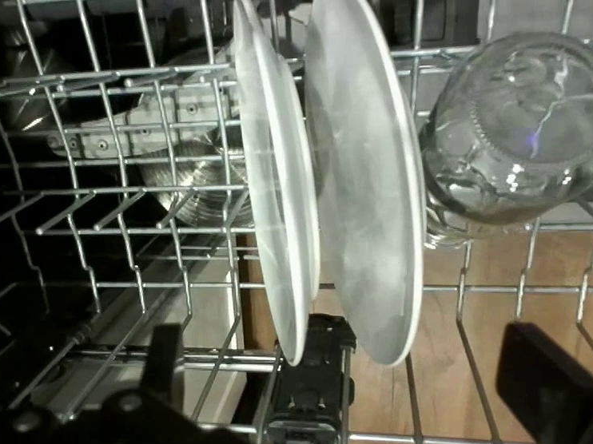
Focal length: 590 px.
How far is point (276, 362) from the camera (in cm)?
39.9
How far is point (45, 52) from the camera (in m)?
0.408
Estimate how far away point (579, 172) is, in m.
0.241
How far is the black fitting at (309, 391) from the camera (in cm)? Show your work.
Physical size ≈ 5.4 cm
Edge pixels: (271, 380), (350, 403)
Apparent size = √((350 − 271)² + (403 − 380)²) = 82 px
Distance from the camera = focal length × physical size / apparent size = 590 × 5.4 / 82 = 38.9 cm
